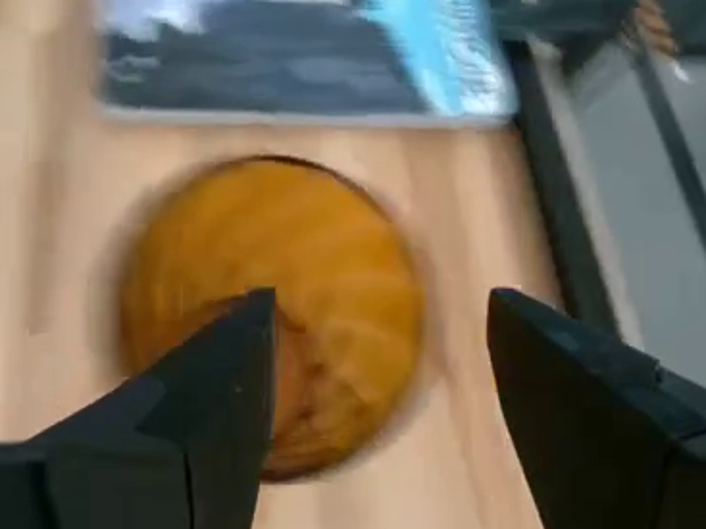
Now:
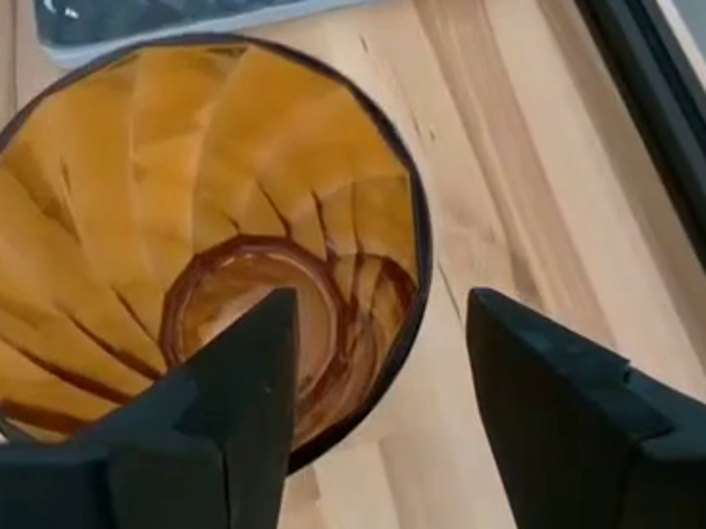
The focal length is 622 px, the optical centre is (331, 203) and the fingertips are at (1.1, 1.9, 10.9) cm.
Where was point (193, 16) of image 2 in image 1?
[229, 105]
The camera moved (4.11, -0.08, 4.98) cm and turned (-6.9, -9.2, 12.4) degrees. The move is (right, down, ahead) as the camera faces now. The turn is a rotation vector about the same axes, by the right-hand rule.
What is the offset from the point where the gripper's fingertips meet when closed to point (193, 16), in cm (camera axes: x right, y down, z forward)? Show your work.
In image 1: (229, 105)
Lens distortion: small
Without the rotation = (229, 105) rotated by (6.9, 9.2, -12.4) degrees = (301, 43)
Disparity in x = 301 - 193 = 108 px
Pixels from centre = 301 - 331 = -30 px
Depth = (focal length * move right - pixels from centre * move ahead) / disparity = (622 * 4.11 - (-30) * 4.98) / 108 = (2556.42 - (-149.4)) / 108 = 2705.82 / 108 = 25.1 cm
Right of the camera = (x - centre x) * depth / focal length = (193 - 331) * 25.1 / 622 = -5.6 cm
Down from the camera = (y - centre y) * depth / focal length = (16 - 203) * 25.1 / 622 = -7.5 cm
Offset = (right, down, depth) - fingertips = (-5.6, -7.5, 25.1) - (1.1, 1.9, 10.9) = (-6.7, -9.4, 14.2) cm
Between the fingers? no
